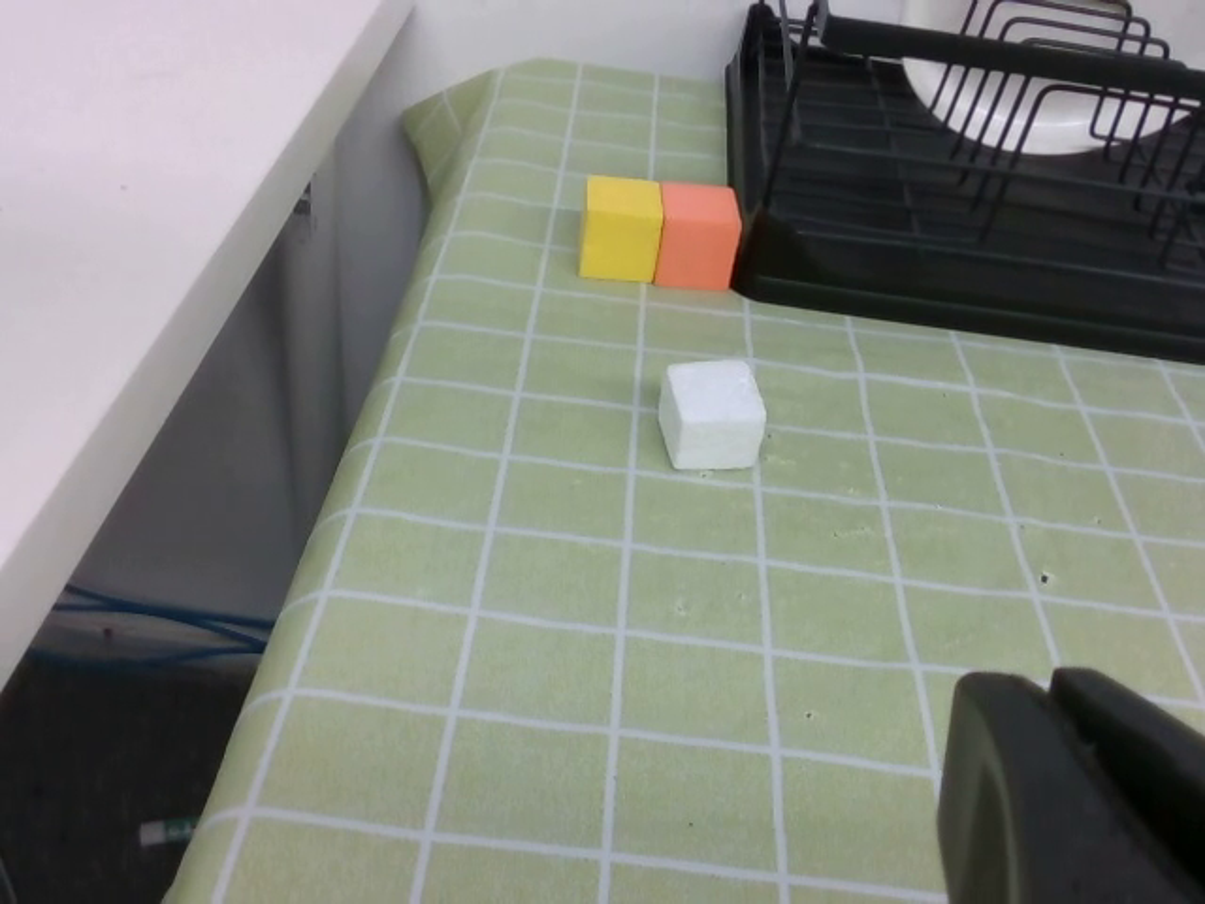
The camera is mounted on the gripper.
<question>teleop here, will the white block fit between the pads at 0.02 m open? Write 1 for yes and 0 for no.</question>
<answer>0</answer>
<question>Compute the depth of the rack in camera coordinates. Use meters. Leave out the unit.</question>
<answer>0.56</answer>
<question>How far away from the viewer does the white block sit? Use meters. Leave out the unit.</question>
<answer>0.42</answer>
